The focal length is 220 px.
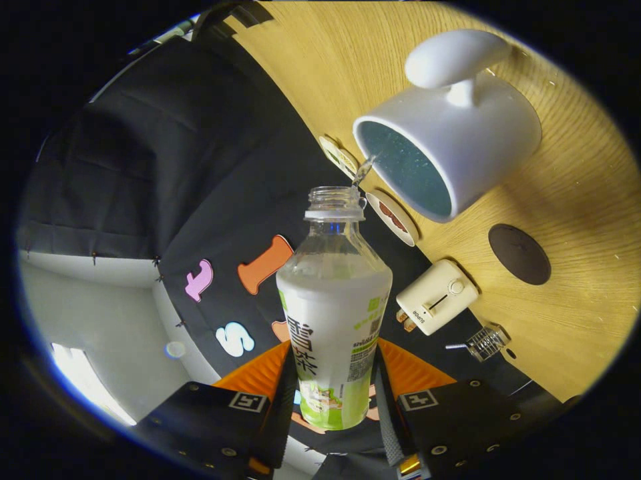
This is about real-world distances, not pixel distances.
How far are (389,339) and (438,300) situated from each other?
0.416 meters

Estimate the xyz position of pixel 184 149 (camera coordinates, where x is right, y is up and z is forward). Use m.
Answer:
(-0.662, 0.508, 0.817)

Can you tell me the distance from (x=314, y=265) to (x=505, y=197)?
0.581ft

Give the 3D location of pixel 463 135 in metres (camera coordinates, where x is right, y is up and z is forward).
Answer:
(0.055, 0.048, 0.062)

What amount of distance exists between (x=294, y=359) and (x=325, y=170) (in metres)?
0.833

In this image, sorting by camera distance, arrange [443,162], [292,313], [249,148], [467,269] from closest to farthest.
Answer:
[443,162] < [292,313] < [467,269] < [249,148]

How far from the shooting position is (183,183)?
3.168 ft

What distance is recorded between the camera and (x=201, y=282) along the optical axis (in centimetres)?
104.1

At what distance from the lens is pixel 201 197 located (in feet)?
3.558

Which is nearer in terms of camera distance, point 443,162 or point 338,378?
point 443,162

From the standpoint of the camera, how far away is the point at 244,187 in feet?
3.262

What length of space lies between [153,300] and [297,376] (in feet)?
9.661

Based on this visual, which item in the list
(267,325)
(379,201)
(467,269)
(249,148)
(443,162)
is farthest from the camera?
(249,148)

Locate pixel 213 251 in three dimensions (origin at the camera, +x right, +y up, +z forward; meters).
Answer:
(-0.549, -0.059, 1.024)

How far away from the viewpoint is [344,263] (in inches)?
3.63

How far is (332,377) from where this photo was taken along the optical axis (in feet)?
0.318

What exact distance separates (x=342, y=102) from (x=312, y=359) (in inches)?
13.94

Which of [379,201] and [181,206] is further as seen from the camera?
[181,206]

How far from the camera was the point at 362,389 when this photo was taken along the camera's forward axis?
107 millimetres

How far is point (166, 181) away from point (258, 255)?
0.710m

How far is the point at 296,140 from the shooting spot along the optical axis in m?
0.919

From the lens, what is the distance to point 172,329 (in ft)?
6.024

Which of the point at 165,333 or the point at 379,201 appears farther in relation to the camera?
the point at 165,333
